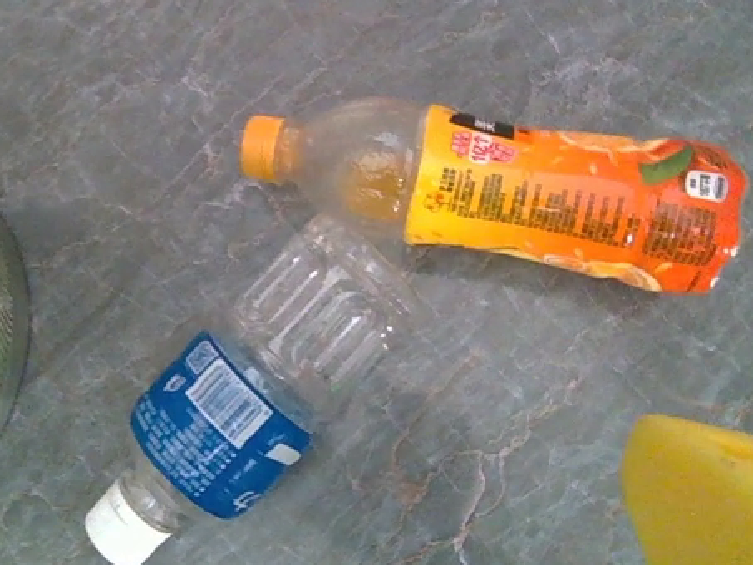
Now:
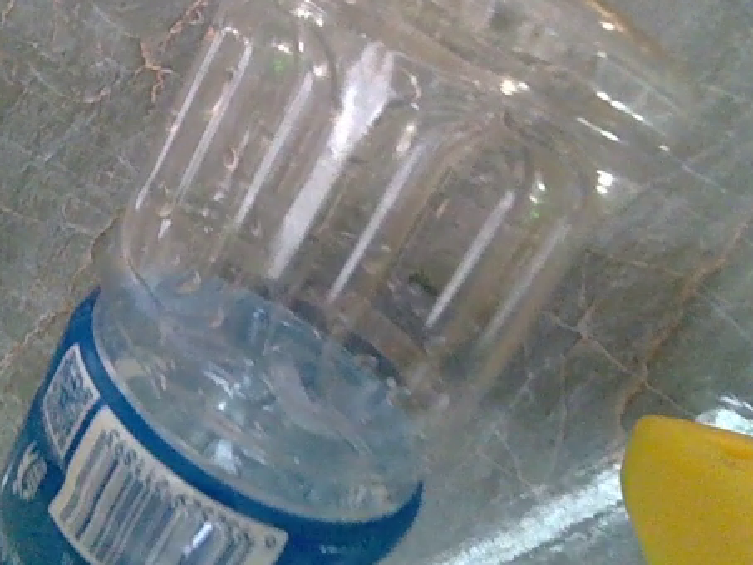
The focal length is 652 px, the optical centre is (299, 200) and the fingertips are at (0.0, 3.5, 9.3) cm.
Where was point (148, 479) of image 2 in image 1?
[232, 381]
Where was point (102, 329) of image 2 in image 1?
[217, 338]
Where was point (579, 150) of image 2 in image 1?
[388, 312]
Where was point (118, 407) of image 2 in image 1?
[225, 358]
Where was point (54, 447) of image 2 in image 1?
[192, 371]
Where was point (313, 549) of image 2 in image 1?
[279, 419]
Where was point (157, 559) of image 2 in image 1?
[226, 410]
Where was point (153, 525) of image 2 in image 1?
[228, 398]
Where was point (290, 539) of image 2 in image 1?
[273, 413]
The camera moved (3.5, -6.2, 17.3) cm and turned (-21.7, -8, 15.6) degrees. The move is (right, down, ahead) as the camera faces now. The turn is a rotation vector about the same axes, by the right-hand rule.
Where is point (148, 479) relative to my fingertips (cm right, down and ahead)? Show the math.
Same point in image 1: (232, 381)
Lens distortion: small
Without the rotation = (232, 381) rotated by (21.7, 8, -15.6) degrees = (340, 130)
Shift in y = 130 - 479 = -349 px
Pixels from centre = 130 - 200 = -70 px
Depth = (focal length · move down - pixels from centre · move ahead) / shift = (652 · (-6.2) - (-70) · 17.3) / (-349) = (-4042.4 - (-1211)) / (-349) = -2831.4 / (-349) = 8.1 cm
Right of the camera = (x - centre x) · depth / focal length = (148 - 299) · 8.1 / 652 = -1.9 cm
Down from the camera = (y - centre y) · depth / focal length = (479 - 200) · 8.1 / 652 = 3.5 cm
Offset = (right, down, depth) - fingertips = (-1.9, 3.5, 8.1) - (0.0, 3.5, 9.3) = (-1.9, 0.0, -1.2) cm
Between the fingers? yes
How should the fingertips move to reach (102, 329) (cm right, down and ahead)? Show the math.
Same point in image 1: (217, 338)
Lens distortion: small
Without the rotation = (217, 338) rotated by (21.7, 8, -15.6) degrees = (315, 95)
Shift in y = 95 - 329 = -234 px
Pixels from centre = 95 - 200 = -105 px
Depth = (focal length · move down - pixels from centre · move ahead) / shift = (652 · (-6.2) - (-105) · 17.3) / (-234) = (-4042.4 - (-1816.5)) / (-234) = -2225.9 / (-234) = 9.5 cm
Right of the camera = (x - centre x) · depth / focal length = (102 - 299) · 9.5 / 652 = -2.9 cm
Down from the camera = (y - centre y) · depth / focal length = (329 - 200) · 9.5 / 652 = 1.9 cm
Offset = (right, down, depth) - fingertips = (-2.9, 1.9, 9.5) - (0.0, 3.5, 9.3) = (-2.9, -1.6, 0.2) cm
Between the fingers? maybe
